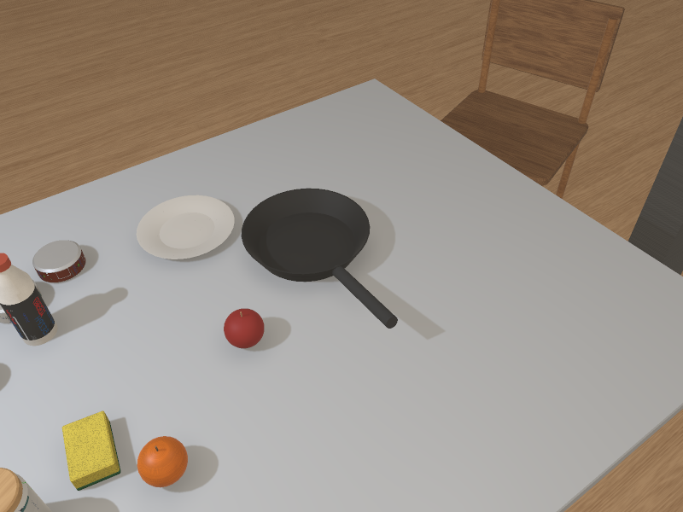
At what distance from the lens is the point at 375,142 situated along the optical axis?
138.3cm

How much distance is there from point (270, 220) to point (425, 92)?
2.179 meters

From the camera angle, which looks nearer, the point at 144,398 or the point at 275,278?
the point at 144,398

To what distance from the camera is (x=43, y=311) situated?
95.4 cm

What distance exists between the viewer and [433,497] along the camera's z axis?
785mm

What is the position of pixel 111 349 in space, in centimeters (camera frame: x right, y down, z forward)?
(-37.6, 15.3, 96.8)

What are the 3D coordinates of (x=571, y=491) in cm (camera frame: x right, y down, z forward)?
(30.6, 31.3, 78.7)

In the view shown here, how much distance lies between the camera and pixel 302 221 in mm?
1181

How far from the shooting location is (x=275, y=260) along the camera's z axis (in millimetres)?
1103

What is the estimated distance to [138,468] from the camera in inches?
30.52

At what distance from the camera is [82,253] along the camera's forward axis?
1.096 metres

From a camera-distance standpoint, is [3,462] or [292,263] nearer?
[3,462]

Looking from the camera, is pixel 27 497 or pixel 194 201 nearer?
pixel 27 497

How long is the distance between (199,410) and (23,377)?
11.59 inches

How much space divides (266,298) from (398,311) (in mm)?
231

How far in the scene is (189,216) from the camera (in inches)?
47.20

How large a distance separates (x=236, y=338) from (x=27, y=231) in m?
0.555
